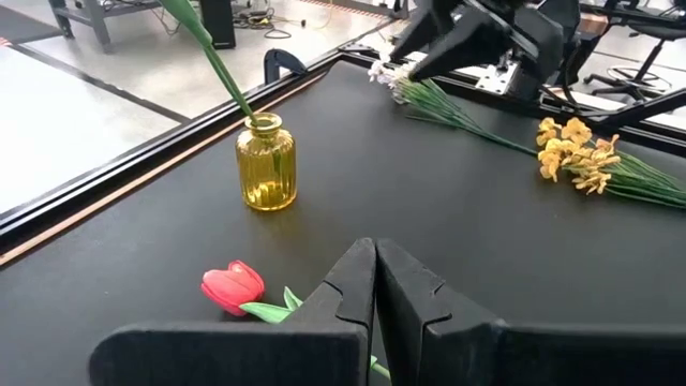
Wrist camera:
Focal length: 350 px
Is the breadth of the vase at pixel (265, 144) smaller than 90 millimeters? yes
